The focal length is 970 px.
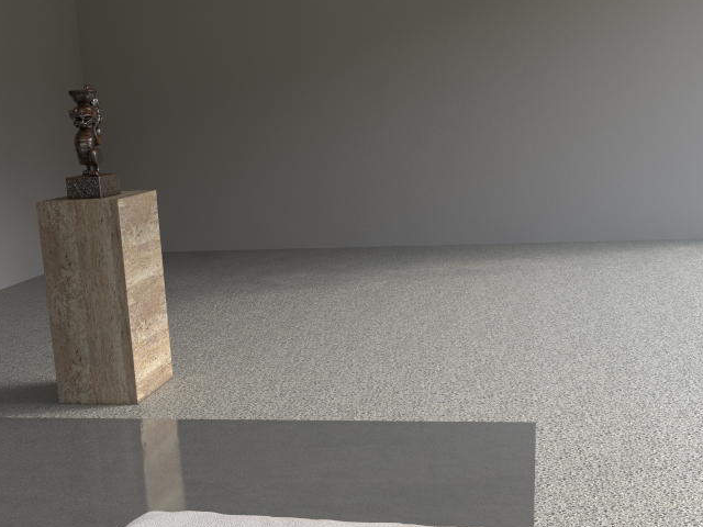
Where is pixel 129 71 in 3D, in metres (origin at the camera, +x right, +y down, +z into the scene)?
(-1.53, -1.32, 6.78)

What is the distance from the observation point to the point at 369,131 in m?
6.53

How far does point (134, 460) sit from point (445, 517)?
38.3 inches

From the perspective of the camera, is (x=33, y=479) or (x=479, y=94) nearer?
(x=33, y=479)

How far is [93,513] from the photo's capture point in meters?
2.40

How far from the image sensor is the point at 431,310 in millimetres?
4539

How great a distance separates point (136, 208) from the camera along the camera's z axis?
131 inches

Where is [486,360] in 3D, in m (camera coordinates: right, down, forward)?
(0.50, 0.36, 3.61)

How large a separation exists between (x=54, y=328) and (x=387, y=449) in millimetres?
1285

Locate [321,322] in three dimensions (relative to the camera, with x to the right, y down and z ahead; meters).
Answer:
(-0.14, 0.27, 4.41)

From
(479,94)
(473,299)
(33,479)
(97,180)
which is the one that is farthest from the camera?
(479,94)

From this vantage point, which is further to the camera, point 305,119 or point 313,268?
point 305,119

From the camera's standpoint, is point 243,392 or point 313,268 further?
point 313,268

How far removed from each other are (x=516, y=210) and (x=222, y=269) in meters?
1.97

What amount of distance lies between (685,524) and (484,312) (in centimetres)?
230

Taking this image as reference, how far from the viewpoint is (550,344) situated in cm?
380

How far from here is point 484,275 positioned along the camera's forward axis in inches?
211

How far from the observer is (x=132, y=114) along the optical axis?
6826mm

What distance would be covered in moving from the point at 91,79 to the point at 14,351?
10.4ft

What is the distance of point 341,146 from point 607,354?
11.0 feet

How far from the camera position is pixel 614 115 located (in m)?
6.22

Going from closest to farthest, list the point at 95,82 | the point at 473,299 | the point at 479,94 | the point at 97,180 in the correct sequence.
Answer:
1. the point at 97,180
2. the point at 473,299
3. the point at 479,94
4. the point at 95,82

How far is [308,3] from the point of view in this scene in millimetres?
6467
